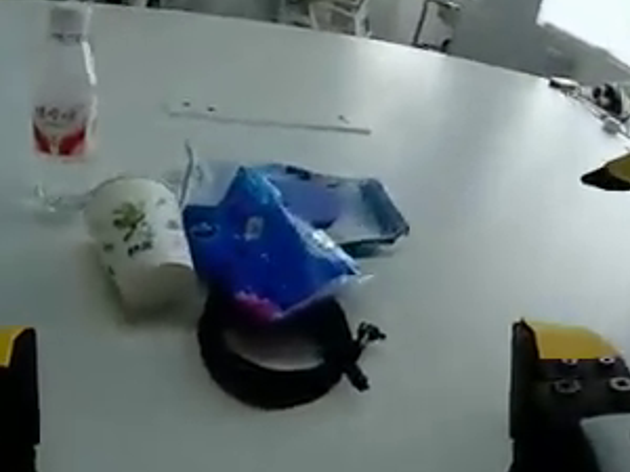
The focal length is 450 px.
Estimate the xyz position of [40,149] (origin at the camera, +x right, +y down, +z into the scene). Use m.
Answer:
(-0.211, -0.058, 0.291)

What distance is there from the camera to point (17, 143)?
15.33 inches

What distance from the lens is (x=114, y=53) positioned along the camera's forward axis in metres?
0.649

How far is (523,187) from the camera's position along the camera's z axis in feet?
2.033

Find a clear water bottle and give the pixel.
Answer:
[68, 110]

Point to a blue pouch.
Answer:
[328,198]

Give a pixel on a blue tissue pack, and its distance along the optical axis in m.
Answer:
[263,244], 0.336 m

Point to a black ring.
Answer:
(278, 355)

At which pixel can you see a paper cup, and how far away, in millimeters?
[139,242], 270 millimeters

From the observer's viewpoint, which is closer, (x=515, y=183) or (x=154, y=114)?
(x=154, y=114)

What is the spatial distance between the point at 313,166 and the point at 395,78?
1.645 ft

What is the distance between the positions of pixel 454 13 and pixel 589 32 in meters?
1.049

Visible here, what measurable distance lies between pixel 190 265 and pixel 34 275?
4.90 inches

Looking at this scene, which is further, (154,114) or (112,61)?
(112,61)

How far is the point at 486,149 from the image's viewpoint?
70.1cm

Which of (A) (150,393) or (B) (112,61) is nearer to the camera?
(A) (150,393)

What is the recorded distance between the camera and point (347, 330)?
31.6cm

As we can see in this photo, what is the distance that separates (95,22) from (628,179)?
3.103 feet

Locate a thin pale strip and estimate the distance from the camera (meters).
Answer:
(271, 120), 0.583 meters

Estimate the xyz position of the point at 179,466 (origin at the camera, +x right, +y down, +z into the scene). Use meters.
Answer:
(-0.070, 0.134, 0.218)

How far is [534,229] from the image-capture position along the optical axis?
0.525m

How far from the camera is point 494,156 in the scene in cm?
68.7

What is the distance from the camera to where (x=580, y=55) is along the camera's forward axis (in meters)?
2.114
